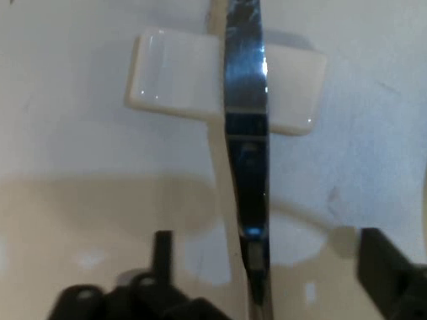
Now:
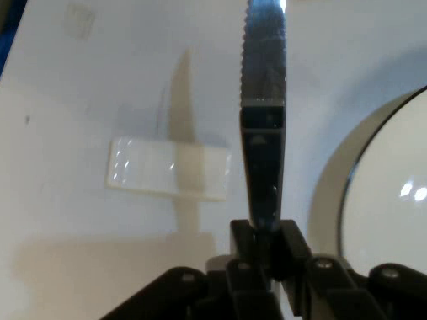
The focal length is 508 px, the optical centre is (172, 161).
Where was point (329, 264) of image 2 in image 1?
on the gripper
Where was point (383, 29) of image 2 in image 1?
out of view
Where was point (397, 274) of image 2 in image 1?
on the gripper
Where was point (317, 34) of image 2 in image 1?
out of view
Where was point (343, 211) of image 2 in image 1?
out of view
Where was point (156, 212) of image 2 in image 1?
[202, 146]
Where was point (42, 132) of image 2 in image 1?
[35, 21]
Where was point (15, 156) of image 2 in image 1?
out of view
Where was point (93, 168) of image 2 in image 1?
[110, 77]
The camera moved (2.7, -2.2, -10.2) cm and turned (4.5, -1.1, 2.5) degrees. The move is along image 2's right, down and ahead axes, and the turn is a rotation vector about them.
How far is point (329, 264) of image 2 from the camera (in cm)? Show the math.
Same point in image 1: it moves with the camera, so can't triangulate
Depth ≈ 13.8 cm
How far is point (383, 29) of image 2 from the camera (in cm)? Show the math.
Same point in image 1: out of view, so can't triangulate
Depth ≈ 31.1 cm
